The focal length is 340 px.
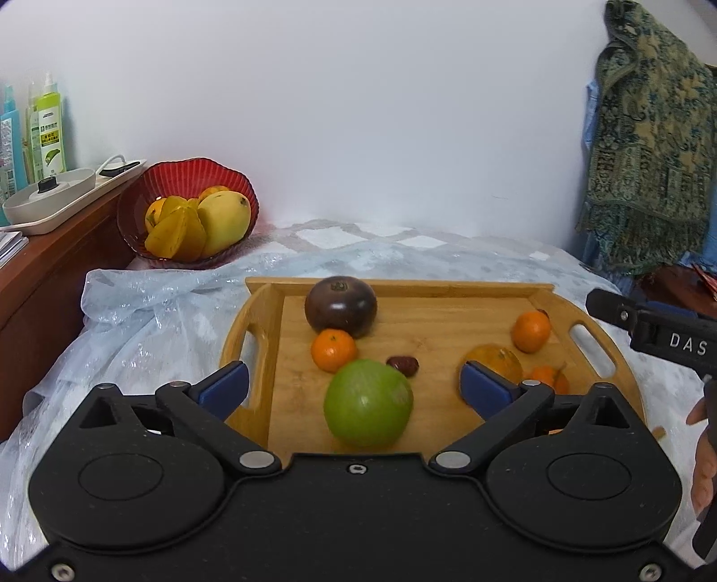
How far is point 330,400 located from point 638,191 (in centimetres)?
71.6

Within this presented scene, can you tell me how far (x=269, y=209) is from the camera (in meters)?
0.616

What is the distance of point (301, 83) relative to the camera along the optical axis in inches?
19.61

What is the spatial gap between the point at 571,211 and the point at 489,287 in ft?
1.645

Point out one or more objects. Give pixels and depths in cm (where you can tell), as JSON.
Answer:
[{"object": "small red date", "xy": [403, 365]}, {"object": "wooden shelf", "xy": [49, 250]}, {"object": "wooden tray", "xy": [264, 313], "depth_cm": 30.3}, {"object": "dark purple fruit", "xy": [340, 306], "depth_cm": 28.5}, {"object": "patterned cloth", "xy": [650, 147]}, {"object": "green fruit", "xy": [367, 405], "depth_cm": 18.7}]

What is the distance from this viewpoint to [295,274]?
1.332ft

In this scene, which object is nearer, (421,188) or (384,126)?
(384,126)

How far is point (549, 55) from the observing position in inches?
18.93

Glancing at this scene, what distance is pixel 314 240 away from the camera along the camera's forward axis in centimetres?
52.7

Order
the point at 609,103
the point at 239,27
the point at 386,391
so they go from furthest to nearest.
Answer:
the point at 609,103 → the point at 239,27 → the point at 386,391

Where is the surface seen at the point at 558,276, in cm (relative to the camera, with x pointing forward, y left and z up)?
(49.1, -34.0, 1.0)

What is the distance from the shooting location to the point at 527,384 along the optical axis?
0.312 feet

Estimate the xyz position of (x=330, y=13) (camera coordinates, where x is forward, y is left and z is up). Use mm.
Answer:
(432, 45, 458)

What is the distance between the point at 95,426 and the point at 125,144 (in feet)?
2.132

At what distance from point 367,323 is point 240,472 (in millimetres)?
243

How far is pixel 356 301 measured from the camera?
0.290m

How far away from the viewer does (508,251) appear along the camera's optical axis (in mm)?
581

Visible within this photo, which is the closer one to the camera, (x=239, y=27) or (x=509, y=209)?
(x=239, y=27)
